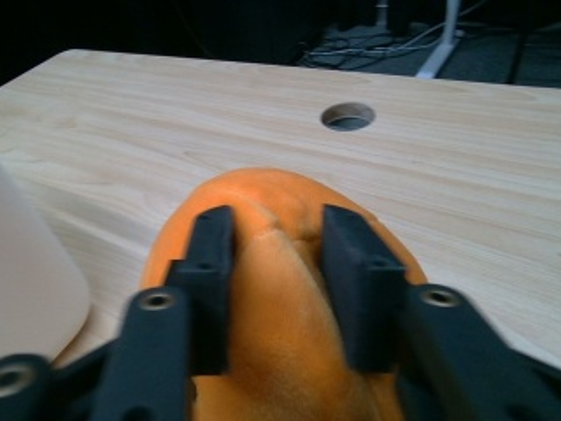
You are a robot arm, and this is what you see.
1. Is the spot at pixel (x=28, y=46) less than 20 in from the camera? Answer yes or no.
No.
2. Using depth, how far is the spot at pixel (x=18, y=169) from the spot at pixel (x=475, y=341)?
44.7 cm.
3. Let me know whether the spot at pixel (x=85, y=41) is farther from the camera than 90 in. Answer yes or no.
No.
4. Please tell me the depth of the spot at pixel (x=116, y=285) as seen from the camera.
25.9 cm.
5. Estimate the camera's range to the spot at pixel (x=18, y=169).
37.8 cm.
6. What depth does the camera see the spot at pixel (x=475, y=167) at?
30.0 cm.
